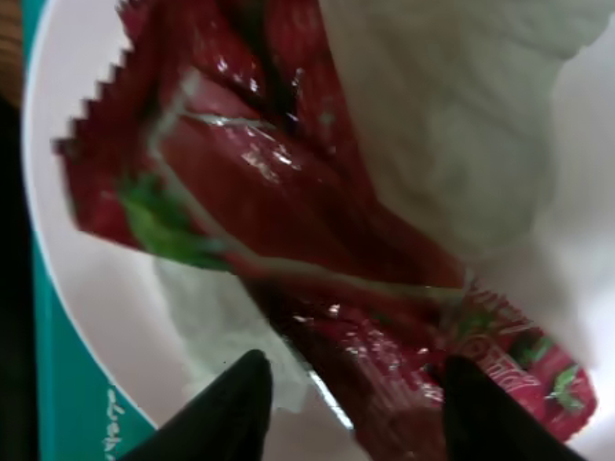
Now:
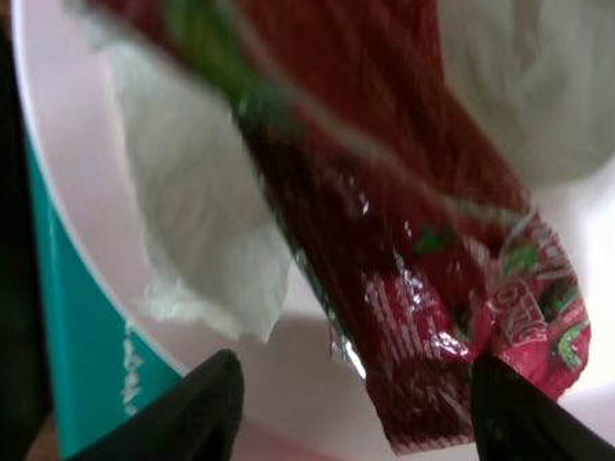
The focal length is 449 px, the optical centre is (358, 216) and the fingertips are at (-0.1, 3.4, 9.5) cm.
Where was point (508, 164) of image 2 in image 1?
[439, 243]
